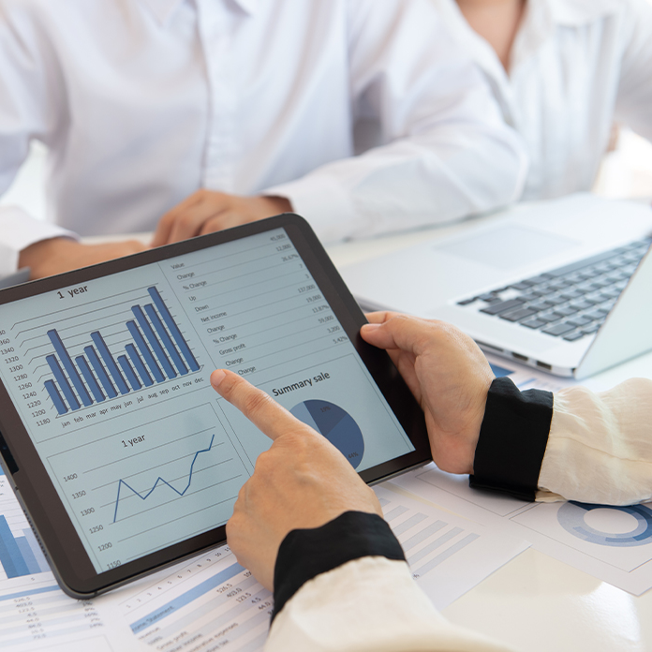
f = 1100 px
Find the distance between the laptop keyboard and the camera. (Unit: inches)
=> 35.1 inches
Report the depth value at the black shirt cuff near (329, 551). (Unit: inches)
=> 21.4 inches
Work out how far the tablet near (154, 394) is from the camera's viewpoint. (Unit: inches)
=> 25.0 inches
